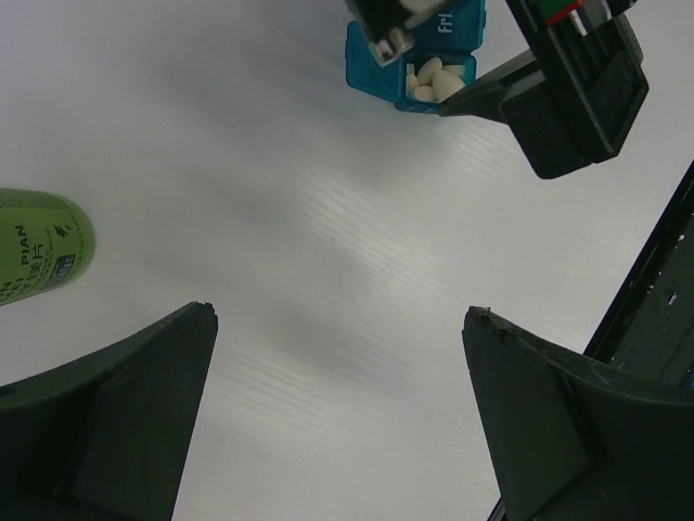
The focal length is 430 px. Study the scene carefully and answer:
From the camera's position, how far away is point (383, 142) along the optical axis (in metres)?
0.236

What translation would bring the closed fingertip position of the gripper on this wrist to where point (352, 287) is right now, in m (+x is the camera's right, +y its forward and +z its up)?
(0.006, 0.092, 0.004)

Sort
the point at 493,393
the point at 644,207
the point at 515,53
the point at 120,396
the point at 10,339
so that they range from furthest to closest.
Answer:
the point at 644,207 → the point at 515,53 → the point at 10,339 → the point at 493,393 → the point at 120,396

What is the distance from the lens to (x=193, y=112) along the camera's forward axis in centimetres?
21.9

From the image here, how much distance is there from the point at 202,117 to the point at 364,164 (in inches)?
3.50

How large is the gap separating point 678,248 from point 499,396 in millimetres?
236

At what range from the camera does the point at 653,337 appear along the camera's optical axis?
0.274 meters

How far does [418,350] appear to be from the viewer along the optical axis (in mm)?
251

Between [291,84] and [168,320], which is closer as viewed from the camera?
[168,320]

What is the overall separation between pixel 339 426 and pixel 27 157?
0.714 ft

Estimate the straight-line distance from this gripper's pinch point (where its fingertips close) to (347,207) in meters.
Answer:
0.100

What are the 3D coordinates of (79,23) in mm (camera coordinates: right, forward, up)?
(-132, 207, 118)

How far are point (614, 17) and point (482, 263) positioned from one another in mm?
155

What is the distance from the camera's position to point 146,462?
9.9 centimetres

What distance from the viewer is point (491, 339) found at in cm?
12.2

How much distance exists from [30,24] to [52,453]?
0.226 m

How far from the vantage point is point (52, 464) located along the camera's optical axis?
0.221 ft

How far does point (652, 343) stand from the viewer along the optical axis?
0.901ft

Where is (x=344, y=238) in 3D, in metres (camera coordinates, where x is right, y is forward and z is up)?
(-0.002, 0.238, 0.014)

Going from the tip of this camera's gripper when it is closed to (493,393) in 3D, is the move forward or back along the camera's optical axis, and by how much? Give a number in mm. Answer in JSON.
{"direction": "back", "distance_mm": 29}

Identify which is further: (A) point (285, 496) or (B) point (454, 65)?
(A) point (285, 496)

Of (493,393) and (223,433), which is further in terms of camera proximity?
(223,433)

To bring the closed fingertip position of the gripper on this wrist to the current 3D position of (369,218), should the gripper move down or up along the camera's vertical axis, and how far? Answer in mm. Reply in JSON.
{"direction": "up", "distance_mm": 43}

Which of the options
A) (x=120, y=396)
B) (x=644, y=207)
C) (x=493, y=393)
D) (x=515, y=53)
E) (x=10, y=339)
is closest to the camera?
(x=120, y=396)

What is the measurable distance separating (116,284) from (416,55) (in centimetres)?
19.7

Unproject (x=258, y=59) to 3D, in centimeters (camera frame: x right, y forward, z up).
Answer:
(-4.7, 22.1, 10.6)

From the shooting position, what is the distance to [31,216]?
17.0 cm
